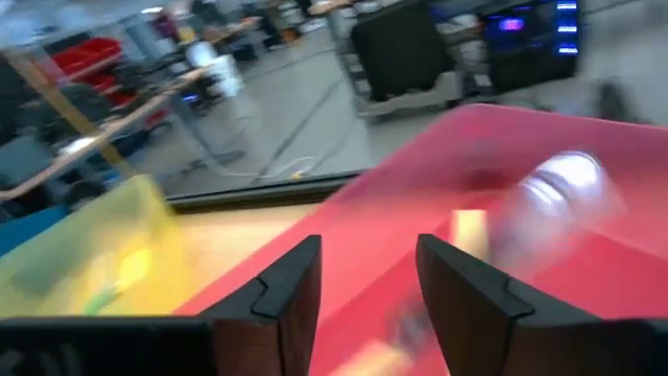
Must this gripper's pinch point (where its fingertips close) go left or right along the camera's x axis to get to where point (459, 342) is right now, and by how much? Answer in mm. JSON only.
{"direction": "right", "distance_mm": 18}

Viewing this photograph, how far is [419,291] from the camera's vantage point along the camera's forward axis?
0.686 ft

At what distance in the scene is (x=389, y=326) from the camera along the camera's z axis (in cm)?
19.9

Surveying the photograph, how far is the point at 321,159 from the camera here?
2372 mm

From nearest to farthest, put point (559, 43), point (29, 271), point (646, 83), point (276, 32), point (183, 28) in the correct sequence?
1. point (29, 271)
2. point (646, 83)
3. point (559, 43)
4. point (183, 28)
5. point (276, 32)

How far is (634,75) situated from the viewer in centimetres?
176.6

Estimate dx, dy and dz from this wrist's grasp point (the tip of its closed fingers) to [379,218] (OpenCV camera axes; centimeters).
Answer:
(1.9, 0.1, 12.0)

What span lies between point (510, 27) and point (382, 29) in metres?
0.75

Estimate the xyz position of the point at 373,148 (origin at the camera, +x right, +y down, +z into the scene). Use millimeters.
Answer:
(244, -268, 2205)

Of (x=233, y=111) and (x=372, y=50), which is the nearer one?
(x=372, y=50)

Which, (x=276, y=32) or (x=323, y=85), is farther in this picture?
(x=276, y=32)

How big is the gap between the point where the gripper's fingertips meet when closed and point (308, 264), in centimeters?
3.3

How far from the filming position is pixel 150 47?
15.854ft

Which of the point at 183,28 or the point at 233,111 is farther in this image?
the point at 183,28

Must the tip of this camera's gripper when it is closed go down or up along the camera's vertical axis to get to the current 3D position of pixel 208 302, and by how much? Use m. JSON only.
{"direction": "down", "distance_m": 0.045}

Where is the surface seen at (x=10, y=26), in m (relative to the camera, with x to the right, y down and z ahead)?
(-3.622, -1.820, 3.741)

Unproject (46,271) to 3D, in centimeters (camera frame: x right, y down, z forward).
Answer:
(-34.2, 9.6, 39.4)

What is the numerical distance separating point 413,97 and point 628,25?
56.92 inches

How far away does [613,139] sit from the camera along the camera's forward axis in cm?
17.2

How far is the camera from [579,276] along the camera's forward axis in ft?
0.58

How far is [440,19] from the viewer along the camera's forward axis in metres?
2.07

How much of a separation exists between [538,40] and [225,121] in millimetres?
3292

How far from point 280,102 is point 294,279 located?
4.00 meters

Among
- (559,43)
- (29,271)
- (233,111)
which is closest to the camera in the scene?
(29,271)

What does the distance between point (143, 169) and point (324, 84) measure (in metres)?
2.13

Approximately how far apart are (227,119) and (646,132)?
14.285ft

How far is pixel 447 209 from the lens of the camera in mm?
249
